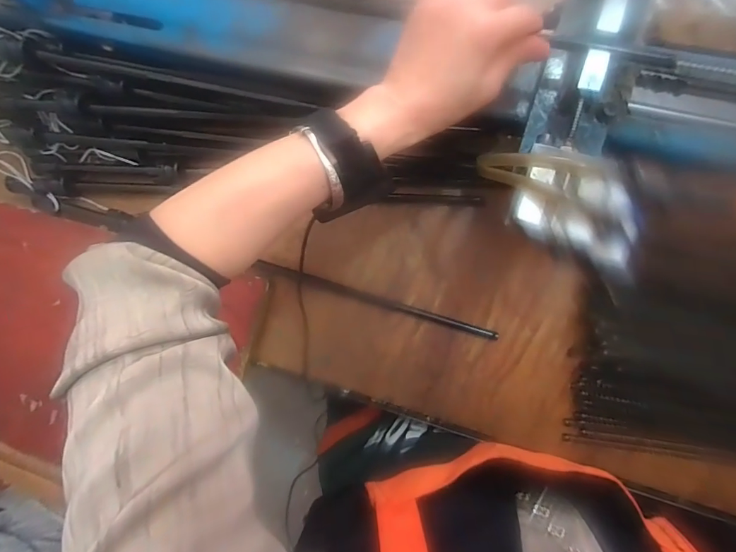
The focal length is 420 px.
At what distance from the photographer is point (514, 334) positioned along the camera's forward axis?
1.431ft

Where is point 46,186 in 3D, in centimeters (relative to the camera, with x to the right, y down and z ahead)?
(-39.4, -11.0, 51.9)

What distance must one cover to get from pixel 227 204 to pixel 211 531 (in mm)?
172

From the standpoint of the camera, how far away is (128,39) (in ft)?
1.436

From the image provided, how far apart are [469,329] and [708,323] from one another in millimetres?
227

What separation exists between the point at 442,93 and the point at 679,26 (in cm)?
30.3

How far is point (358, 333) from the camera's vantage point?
0.465 meters

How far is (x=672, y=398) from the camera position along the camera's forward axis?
0.435 metres

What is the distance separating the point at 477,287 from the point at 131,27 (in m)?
0.448

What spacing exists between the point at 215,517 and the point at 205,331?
9.5 cm

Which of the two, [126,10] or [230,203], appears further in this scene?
[126,10]

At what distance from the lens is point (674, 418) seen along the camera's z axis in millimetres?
433

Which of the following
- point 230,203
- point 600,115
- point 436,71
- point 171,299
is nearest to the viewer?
point 171,299

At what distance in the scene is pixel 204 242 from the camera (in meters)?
0.254

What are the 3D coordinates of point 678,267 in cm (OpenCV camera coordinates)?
(31.5, -0.8, 42.9)

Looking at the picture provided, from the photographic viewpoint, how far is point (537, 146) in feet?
0.938

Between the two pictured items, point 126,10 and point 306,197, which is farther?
point 126,10

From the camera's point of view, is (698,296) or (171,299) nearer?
(171,299)

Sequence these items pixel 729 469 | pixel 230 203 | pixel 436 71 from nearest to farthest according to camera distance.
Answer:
pixel 230 203 → pixel 436 71 → pixel 729 469

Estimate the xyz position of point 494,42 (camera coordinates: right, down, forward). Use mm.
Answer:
(84, -156, 283)

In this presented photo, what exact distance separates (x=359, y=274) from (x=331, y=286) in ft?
0.111

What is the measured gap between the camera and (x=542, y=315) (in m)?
0.432

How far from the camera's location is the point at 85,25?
437 millimetres
